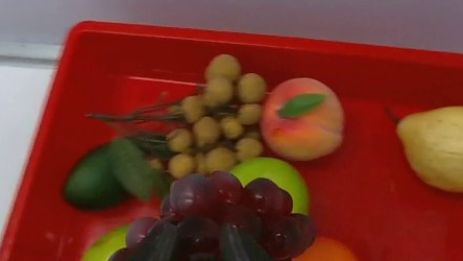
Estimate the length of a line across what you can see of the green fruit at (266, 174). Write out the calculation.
Real span: about 6.2 cm
Edge pixels: (242, 162), (308, 196)
Span in the image = sqrt((308 - 242)^2 + (196 - 162)^2) = 74 px
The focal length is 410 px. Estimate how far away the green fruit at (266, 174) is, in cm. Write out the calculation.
Distance = focal length * real span / span in the image = 410 * 6.2 / 74 = 34.4 cm
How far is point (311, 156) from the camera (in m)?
0.369
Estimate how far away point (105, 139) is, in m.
0.445
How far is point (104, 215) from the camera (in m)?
0.423
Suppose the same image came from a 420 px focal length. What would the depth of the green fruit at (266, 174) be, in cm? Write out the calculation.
Distance = focal length * real span / span in the image = 420 * 6.2 / 74 = 35.2 cm
